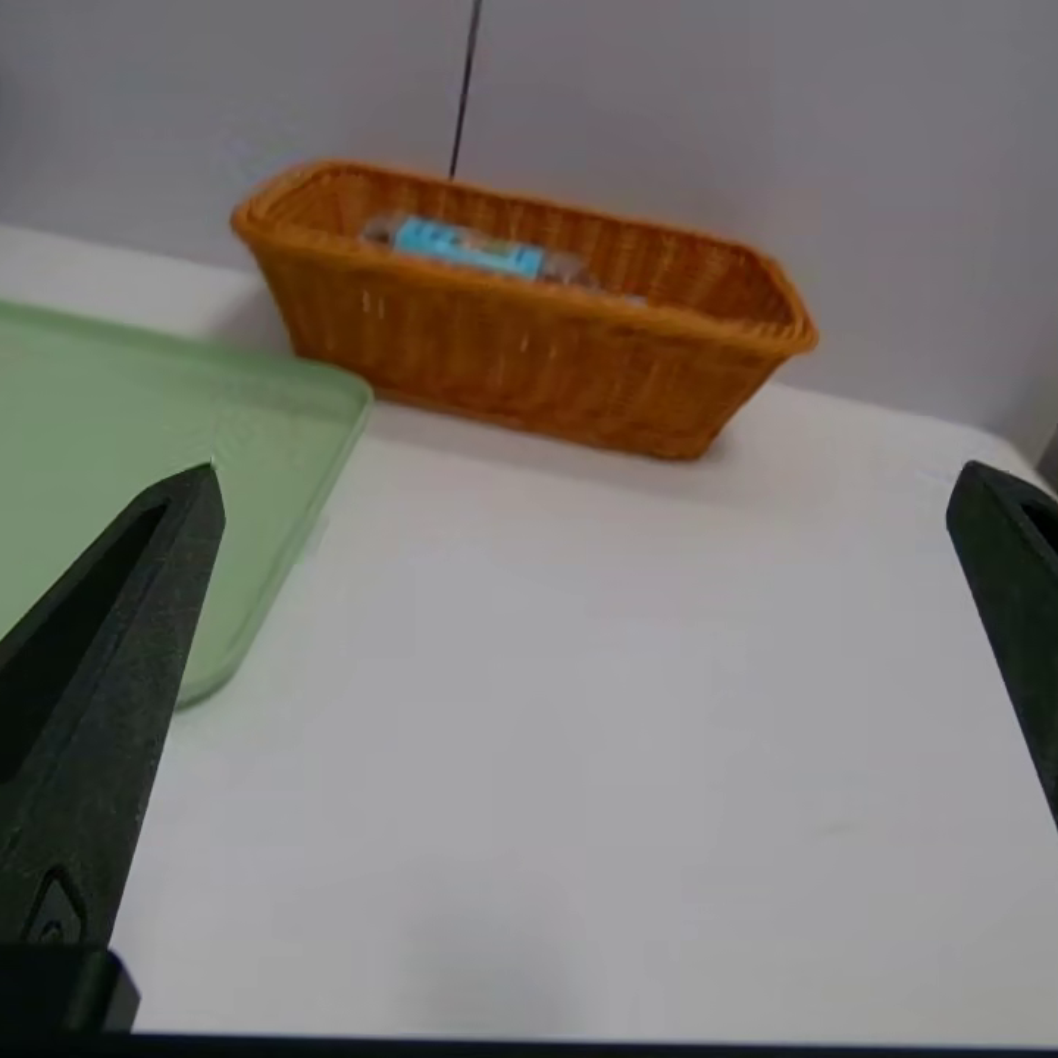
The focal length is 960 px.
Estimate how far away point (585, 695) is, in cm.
33.3
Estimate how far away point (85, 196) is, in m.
0.64
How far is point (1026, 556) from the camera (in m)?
0.10
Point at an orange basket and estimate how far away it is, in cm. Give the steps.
Location: (619, 365)
Opposite edges: (255, 257), (777, 366)
Size in pixels = sqrt((777 - 255)^2 + (366 - 257)^2) = 533 px
True size ≈ 25.3 cm
Depth = focal length * true size / size in pixels = 960 * 25.3 / 533 = 45.6 cm
